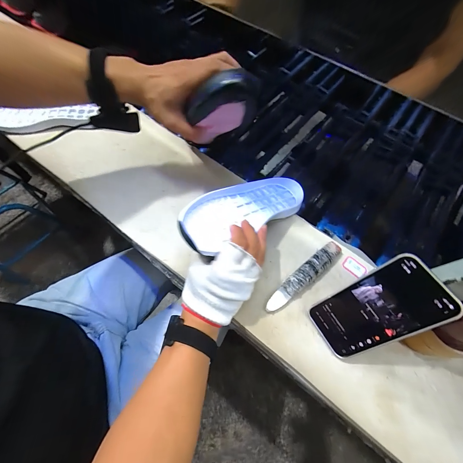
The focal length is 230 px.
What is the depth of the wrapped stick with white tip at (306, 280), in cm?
37.1
